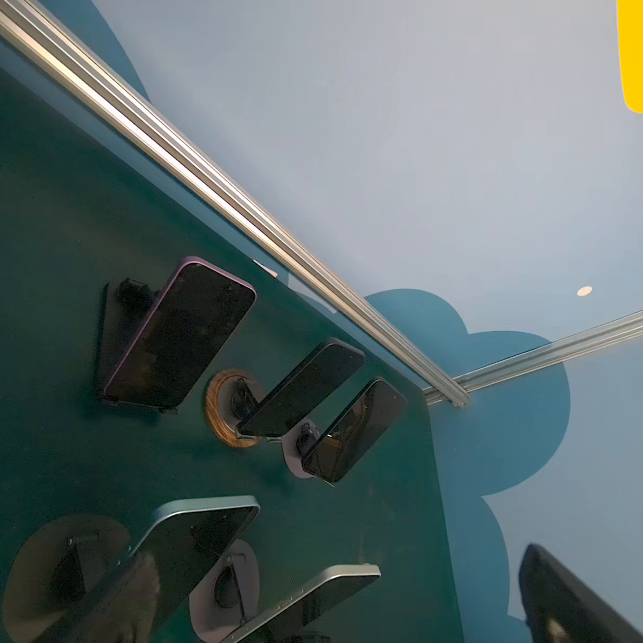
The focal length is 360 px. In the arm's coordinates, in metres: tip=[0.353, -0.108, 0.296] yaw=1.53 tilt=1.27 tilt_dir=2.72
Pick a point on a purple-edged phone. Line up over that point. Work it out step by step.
Purple-edged phone: pixel (202, 304)
Going straight down, the gripper lands at: (3, 611)
Gap right in the picture: about 0.016 m
Gap up in the picture: about 0.191 m
Picture right, in the arm's axes = (cos(yaw), sin(yaw)) = (cos(1.53), sin(1.53)) = (0.041, 0.999)
Picture up, in the arm's axes = (-sin(yaw), cos(yaw)) = (-0.999, 0.041)
Move = gap right * picture right + gap up * picture up = 0.016 * (0.041, 0.999) + 0.191 * (-0.999, 0.041) = (-0.190, 0.024) m
New position = tip + move = (0.353, -0.108) + (-0.190, 0.024) = (0.163, -0.084) m
Distance to move = sqrt((-0.190)^2 + 0.024^2) = 0.192 m
Lined up before the move (within 0.02 m)? 0.192 >= 0.02, so no
